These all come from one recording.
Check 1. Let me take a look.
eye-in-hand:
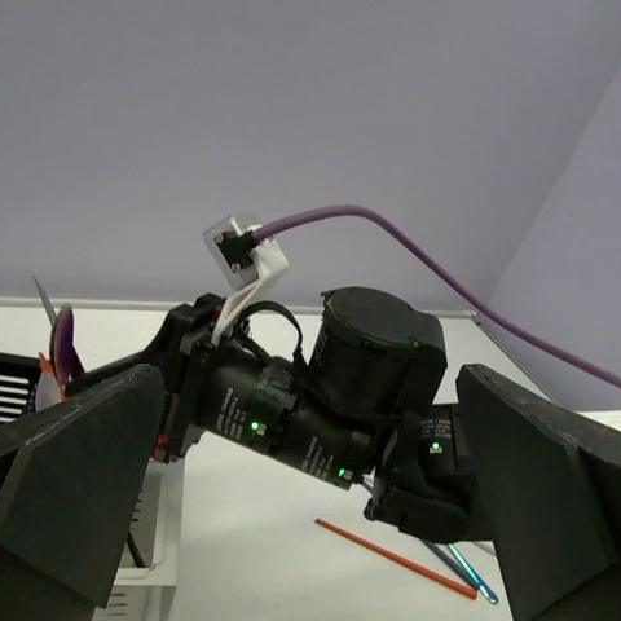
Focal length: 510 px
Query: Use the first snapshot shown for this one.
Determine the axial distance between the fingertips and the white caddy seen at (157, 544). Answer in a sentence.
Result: The gripper's remaining advance to be level with the white caddy seen at (157, 544) is 1.3 cm.
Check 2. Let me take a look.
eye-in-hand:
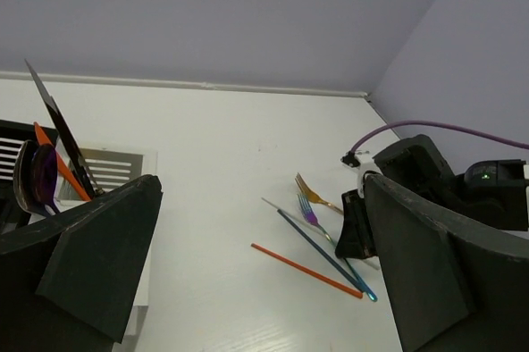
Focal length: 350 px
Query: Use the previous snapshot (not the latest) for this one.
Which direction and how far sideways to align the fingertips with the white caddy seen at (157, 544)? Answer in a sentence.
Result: To line the gripper up with the white caddy seen at (157, 544), it needs to move 10.9 cm left.
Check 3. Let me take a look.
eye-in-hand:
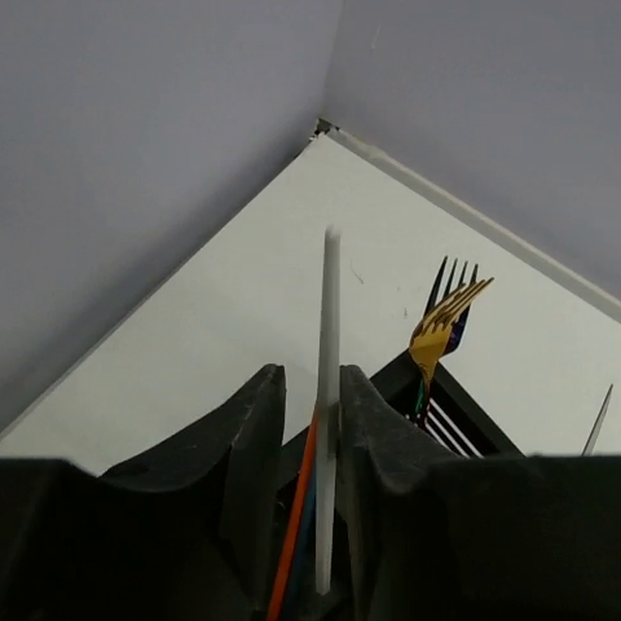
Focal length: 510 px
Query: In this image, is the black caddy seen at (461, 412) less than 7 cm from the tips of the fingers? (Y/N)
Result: N.
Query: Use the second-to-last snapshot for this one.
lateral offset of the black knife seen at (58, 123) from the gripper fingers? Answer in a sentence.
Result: Centering the tool tip on the black knife seen at (58, 123) calls for a sideways translation of 21.4 cm left.
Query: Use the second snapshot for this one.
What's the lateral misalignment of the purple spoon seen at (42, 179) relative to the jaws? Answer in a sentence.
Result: For the fingers to line up with the purple spoon seen at (42, 179), the hand should shift 19.3 cm left.
